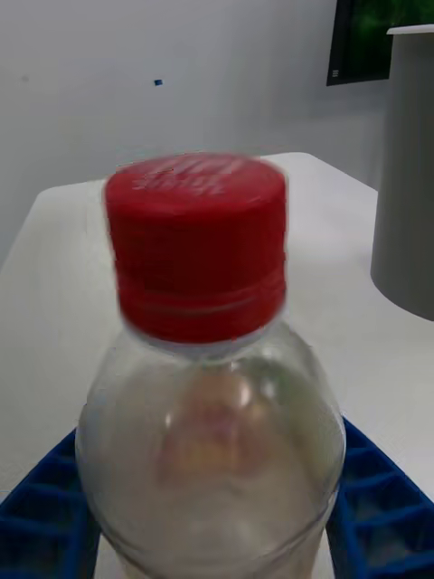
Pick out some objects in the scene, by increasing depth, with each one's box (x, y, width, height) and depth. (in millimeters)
1. gray cylindrical container: [372, 24, 62, 296], 334 mm
2. black monitor: [327, 0, 107, 85], 1235 mm

